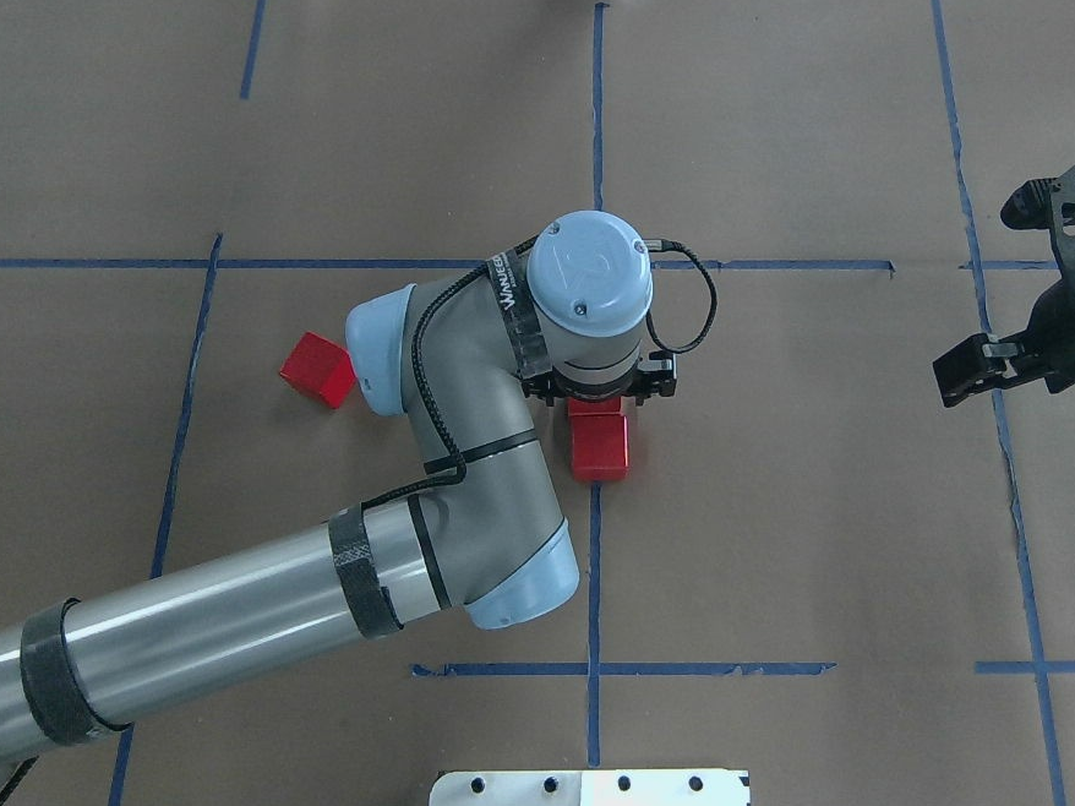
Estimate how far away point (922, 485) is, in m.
0.819
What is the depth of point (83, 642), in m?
0.468
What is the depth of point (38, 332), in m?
0.861
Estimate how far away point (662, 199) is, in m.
0.926
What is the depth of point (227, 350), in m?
0.858
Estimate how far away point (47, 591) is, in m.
0.771
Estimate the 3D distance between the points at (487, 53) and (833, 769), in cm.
82.3
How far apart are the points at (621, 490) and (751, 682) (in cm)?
20.6
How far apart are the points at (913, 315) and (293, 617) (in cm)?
65.9
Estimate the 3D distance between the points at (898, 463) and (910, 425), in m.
0.042
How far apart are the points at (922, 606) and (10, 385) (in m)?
0.903
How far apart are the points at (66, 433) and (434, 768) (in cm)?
47.6
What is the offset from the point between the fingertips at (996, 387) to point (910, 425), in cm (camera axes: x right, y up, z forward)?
-2.1, -4.1, 14.3
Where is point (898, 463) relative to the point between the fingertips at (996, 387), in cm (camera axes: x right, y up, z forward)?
-3.7, -7.6, 12.8
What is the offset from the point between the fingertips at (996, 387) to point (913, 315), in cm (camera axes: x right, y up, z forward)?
-0.2, 7.0, 18.7
